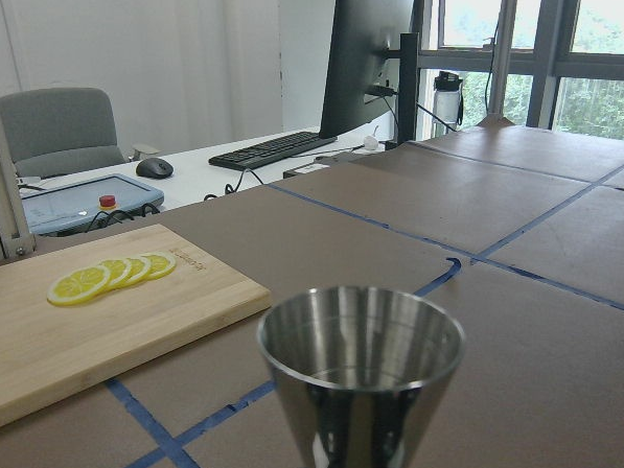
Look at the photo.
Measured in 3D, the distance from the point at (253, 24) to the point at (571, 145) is one hundred seventy-five centimetres.
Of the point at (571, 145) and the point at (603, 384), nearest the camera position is the point at (603, 384).
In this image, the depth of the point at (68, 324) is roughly forty-two centimetres.
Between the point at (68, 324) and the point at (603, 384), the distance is forty-three centimetres.
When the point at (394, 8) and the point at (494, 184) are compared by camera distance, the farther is the point at (394, 8).
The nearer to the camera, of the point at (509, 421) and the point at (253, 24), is the point at (509, 421).
